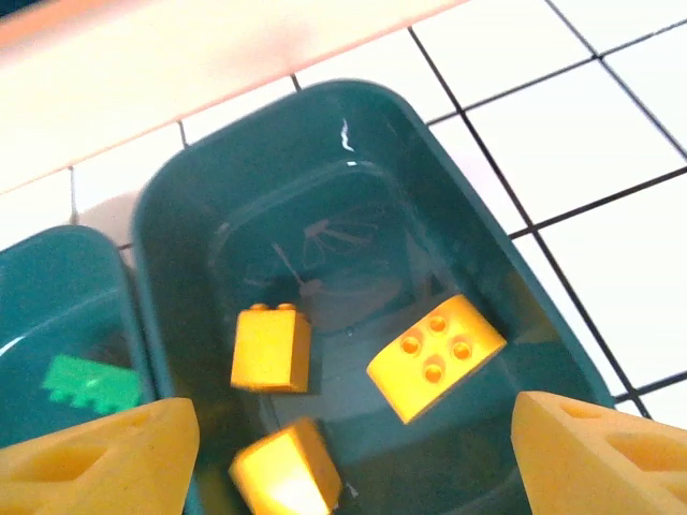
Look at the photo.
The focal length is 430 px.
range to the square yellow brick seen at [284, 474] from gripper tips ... 11.5 centimeters
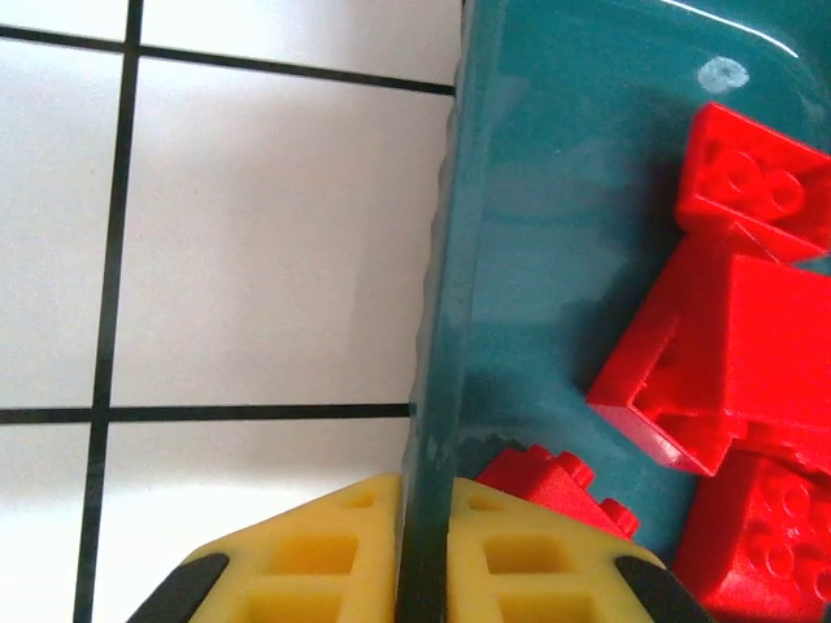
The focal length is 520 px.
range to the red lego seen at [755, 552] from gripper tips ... 9.5 centimeters
